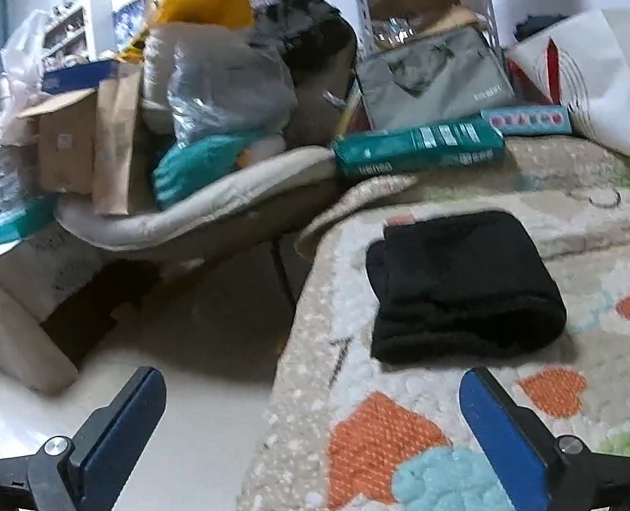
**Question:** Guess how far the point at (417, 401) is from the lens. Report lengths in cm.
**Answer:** 24.1

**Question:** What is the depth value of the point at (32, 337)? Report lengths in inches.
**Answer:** 29.6

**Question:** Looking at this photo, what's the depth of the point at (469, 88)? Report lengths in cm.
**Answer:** 71.9

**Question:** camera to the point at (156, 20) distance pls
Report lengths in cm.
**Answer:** 64.0

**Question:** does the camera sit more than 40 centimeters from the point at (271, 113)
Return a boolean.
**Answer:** true

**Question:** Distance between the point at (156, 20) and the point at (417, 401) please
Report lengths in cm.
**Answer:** 90.4

